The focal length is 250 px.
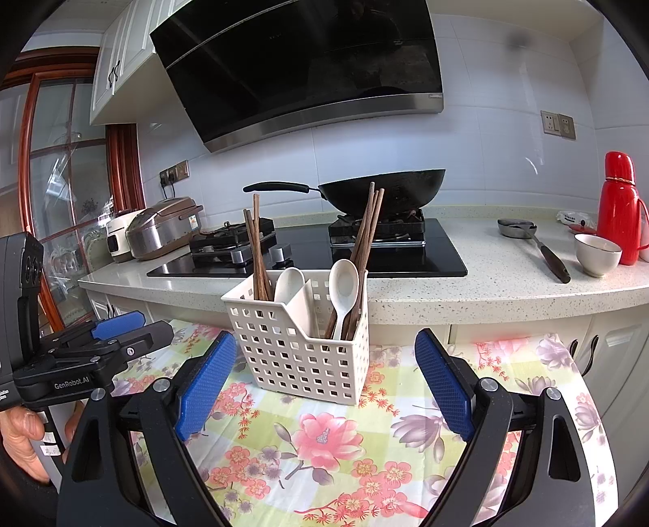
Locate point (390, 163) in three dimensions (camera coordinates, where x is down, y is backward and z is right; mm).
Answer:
(-362, -792, 221)

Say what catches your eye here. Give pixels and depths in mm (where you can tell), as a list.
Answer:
- flowered tablecloth (325,446): 219 mm
- red flask (619,207)
- white bowl (596,256)
- cream perforated utensil basket (300,357): 261 mm
- ladle (536,243)
- black hob (405,259): 435 mm

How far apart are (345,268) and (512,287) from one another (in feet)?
0.80

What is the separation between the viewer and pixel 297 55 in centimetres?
54.3

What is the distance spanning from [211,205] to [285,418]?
1.08 m

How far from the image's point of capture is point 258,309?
0.821 feet

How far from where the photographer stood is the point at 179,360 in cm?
37.9

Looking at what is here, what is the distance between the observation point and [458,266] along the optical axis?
1.182 ft

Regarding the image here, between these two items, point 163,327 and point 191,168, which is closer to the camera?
point 163,327

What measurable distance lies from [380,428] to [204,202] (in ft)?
3.90

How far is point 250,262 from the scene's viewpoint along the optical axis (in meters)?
0.54

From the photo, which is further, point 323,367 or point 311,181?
point 311,181

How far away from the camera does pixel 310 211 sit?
0.95 metres

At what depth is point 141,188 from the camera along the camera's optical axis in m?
1.20

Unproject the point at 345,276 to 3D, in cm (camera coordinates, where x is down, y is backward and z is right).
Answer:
(0.9, -26.6, 2.1)

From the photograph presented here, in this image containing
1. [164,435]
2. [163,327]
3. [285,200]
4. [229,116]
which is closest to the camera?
[164,435]

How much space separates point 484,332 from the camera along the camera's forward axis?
0.31m

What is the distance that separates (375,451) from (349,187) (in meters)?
0.43
